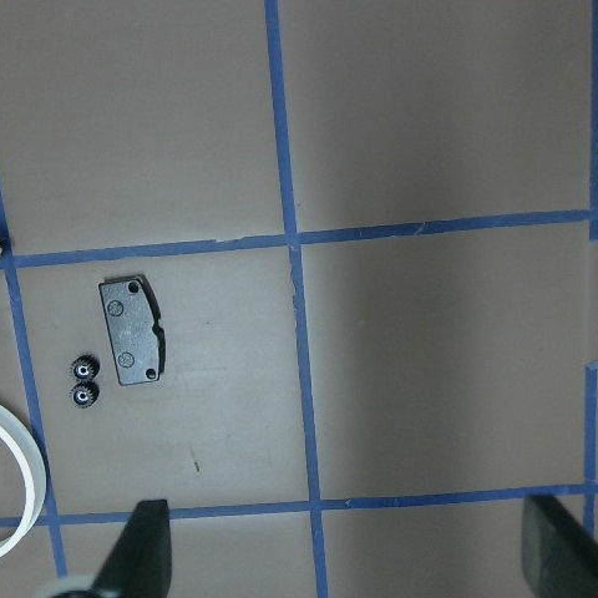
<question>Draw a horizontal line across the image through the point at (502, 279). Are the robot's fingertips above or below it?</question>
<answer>below</answer>
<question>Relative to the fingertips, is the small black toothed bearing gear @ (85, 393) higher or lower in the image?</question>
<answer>higher</answer>
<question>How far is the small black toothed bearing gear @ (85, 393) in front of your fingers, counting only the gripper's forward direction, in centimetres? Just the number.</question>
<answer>33.0</answer>
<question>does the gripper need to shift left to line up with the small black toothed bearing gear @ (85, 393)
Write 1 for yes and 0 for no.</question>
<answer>1</answer>
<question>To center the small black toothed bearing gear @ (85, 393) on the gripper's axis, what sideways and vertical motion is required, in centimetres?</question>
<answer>19.7 left; 5.9 down</answer>
